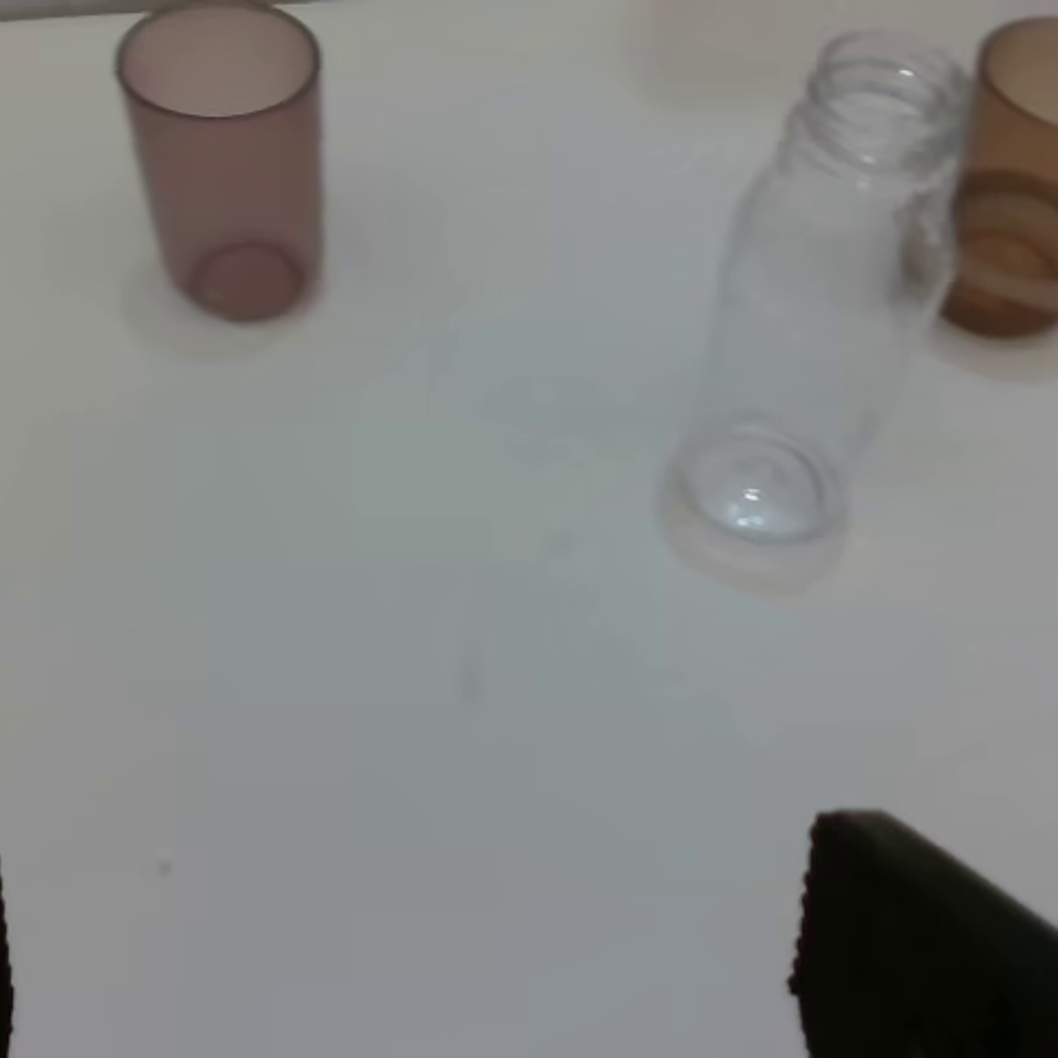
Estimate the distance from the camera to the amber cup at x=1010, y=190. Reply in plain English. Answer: I'd say 473 mm.
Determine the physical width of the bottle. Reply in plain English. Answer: It's about 61 mm across.
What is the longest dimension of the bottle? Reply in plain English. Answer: 170 mm, roughly.
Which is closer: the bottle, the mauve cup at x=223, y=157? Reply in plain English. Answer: Looks like the bottle.
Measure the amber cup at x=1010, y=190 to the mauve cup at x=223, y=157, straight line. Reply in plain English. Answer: Just about 275 mm.
